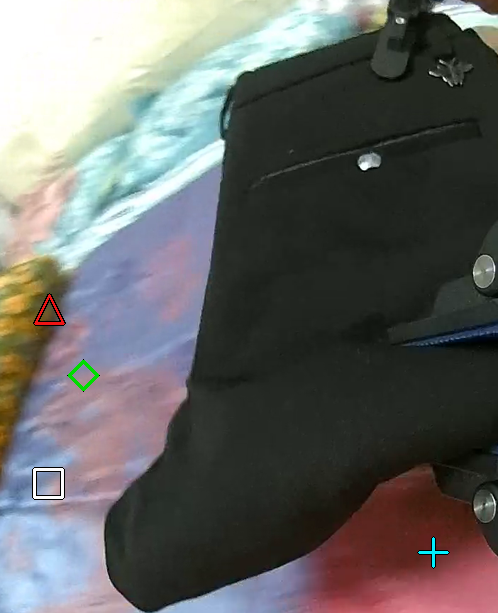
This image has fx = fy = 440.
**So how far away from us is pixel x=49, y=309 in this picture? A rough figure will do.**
About 885 millimeters from the camera.

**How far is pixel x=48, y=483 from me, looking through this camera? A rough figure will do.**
The camera is 549 millimeters from pixel x=48, y=483.

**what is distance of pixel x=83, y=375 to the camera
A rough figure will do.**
667 millimeters, roughly.

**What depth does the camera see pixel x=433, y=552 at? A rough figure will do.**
203 millimeters.

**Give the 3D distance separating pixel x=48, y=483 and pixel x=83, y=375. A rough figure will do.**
184 millimeters or so.

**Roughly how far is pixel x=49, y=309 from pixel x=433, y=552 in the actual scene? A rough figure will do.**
My estimate is 879 millimeters.

